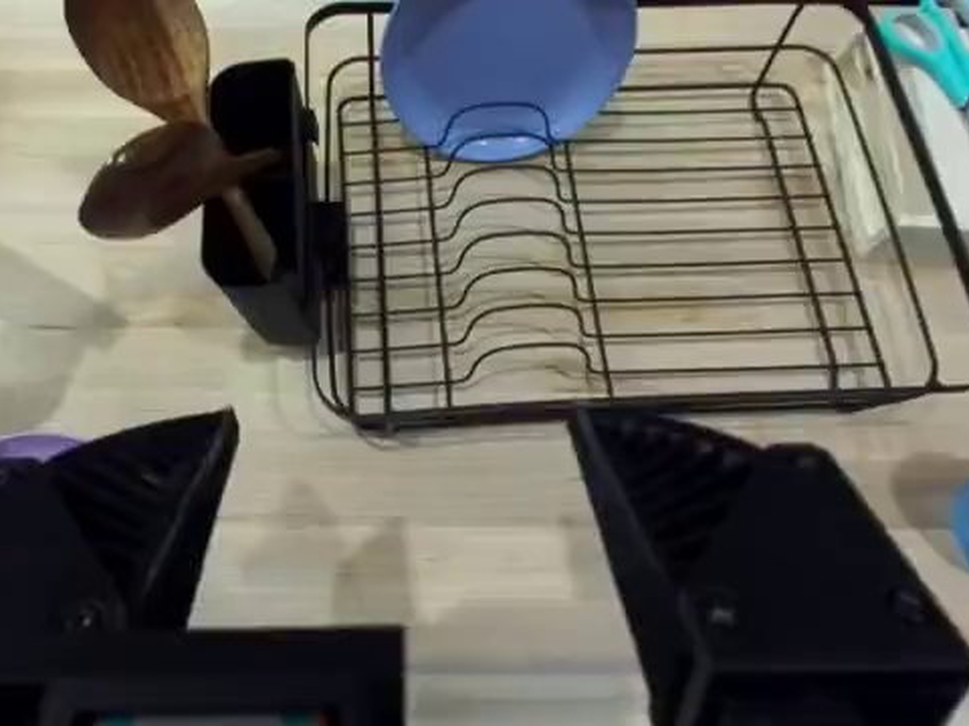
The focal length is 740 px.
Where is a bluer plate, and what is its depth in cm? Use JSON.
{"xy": [505, 73], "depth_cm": 53.1}
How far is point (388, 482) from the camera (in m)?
0.482
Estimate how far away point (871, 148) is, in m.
0.553
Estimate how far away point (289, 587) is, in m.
0.457
